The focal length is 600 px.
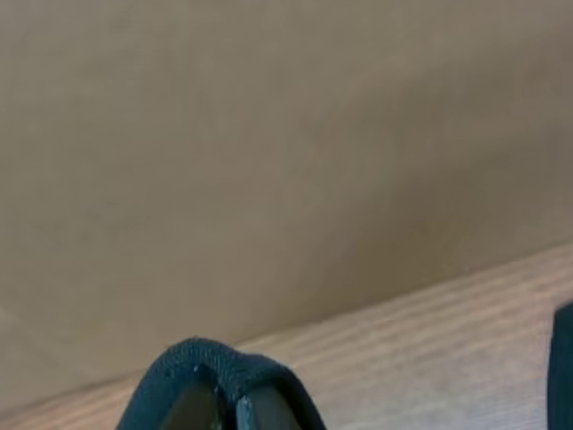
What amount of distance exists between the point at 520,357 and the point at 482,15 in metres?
0.224

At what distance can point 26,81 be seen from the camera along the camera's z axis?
0.839 feet

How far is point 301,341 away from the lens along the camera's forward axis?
0.452 m

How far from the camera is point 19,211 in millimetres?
317

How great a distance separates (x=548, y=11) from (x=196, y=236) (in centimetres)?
22.1

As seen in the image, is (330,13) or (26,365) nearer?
(330,13)

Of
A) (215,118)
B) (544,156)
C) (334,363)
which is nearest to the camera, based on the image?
(215,118)

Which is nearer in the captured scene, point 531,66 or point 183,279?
point 531,66

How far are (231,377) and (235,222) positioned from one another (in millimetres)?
272

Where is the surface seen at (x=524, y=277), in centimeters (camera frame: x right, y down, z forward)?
(16.2, 4.2, 42.7)

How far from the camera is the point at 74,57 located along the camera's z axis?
25.2 centimetres

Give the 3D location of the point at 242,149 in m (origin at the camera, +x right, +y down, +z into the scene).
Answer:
(-0.024, -0.035, 0.313)

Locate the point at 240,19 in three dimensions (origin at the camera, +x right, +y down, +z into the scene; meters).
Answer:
(-0.020, -0.085, 0.253)

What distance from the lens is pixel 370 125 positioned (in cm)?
31.6

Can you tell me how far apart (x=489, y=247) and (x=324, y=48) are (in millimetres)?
215

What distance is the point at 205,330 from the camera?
445mm

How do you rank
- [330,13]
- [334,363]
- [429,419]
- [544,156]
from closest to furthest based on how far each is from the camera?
[330,13], [544,156], [429,419], [334,363]

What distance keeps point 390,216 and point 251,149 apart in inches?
4.39

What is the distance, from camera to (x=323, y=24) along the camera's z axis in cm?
26.3

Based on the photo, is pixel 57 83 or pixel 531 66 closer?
pixel 57 83

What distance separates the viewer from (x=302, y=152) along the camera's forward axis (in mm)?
322

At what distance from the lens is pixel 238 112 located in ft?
0.960

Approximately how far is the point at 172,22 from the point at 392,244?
21.8cm
